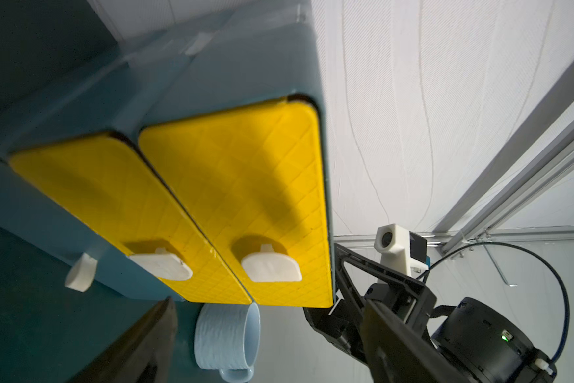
Suppose the picture is rotated 180 degrees. Which side of the gripper would the light blue mug at (228, 336) then be on, left or right?
A: left
B: right
B
If the light blue mug at (228, 336) switched sides relative to the gripper, would it end up on the camera's left?
A: yes
B: no
B
